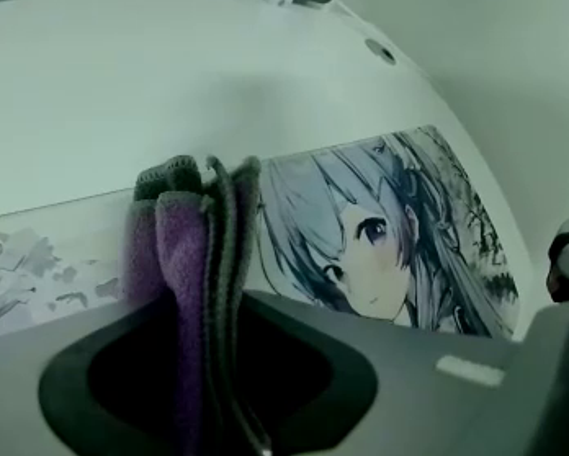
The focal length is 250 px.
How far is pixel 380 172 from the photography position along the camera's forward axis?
23.4 centimetres

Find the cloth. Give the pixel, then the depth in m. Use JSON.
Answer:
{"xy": [185, 236], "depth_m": 0.091}

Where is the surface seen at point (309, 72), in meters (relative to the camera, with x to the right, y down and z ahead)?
(0.037, -0.166, 0.244)

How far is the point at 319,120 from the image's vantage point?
21.9 centimetres

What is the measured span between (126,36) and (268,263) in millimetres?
228

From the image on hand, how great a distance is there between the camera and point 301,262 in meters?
0.162

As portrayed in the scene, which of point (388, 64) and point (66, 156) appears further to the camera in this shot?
point (388, 64)

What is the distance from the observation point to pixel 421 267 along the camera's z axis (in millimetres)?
221

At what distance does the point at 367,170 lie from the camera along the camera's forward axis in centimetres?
22.6

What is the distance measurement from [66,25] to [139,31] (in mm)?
76

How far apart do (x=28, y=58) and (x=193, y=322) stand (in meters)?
0.235

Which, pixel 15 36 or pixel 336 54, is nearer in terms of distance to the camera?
pixel 15 36

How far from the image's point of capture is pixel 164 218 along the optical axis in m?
0.091

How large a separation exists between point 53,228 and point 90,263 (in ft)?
0.096

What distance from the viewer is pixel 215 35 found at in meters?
0.199

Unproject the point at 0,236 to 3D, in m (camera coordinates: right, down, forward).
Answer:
(-0.141, 0.014, 0.074)

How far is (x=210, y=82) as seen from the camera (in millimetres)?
173

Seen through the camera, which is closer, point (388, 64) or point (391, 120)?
point (391, 120)
